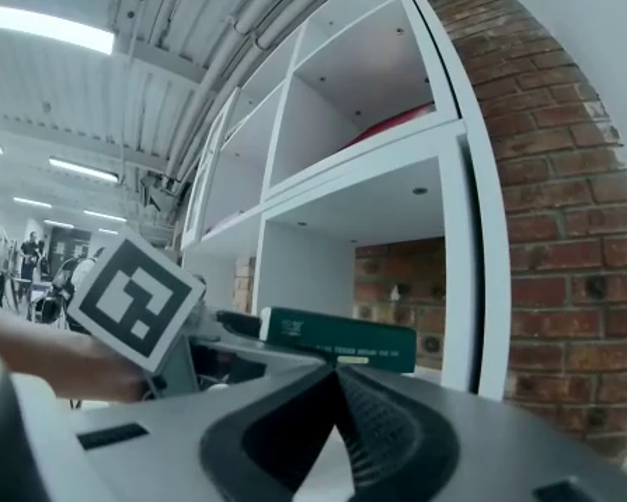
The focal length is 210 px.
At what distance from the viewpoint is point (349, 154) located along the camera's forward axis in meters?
0.208

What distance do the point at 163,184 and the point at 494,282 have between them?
3.794 meters

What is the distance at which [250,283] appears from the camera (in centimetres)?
99.5

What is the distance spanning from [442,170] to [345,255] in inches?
12.48

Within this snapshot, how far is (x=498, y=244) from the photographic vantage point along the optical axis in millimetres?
103

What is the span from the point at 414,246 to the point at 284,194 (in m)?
0.311

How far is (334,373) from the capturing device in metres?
0.096

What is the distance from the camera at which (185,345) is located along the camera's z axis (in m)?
0.116

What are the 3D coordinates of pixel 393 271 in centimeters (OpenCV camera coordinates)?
(18.6, 4.7, 46.9)

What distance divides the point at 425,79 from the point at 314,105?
24.4 cm

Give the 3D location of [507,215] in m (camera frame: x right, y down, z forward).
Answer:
(0.366, -0.073, 0.310)

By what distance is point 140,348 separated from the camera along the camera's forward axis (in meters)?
0.098

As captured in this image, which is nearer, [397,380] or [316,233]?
[397,380]

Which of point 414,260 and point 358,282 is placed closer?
point 414,260

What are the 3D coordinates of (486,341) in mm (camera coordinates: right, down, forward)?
(102, 54, 97)

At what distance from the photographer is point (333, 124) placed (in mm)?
450

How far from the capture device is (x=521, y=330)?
25.8cm

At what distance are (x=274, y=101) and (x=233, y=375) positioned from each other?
22.09 inches

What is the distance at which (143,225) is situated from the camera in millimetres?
3017

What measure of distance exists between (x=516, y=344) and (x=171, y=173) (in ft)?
11.292

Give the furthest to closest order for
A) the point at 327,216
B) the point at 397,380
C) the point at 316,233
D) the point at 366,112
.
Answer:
1. the point at 366,112
2. the point at 316,233
3. the point at 327,216
4. the point at 397,380

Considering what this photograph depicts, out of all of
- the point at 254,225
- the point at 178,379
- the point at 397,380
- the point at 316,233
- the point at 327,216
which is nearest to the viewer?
the point at 397,380

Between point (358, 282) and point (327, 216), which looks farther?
point (358, 282)
